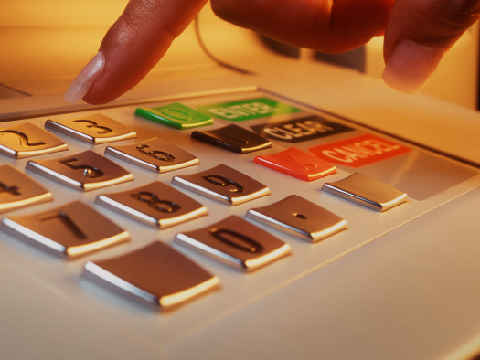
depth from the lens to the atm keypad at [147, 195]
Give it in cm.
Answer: Around 17.7 centimeters
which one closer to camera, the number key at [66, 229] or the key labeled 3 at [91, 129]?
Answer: The number key
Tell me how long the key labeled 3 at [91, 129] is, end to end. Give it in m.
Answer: Around 0.021 meters
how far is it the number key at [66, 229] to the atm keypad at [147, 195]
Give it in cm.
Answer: Around 2.4 centimeters
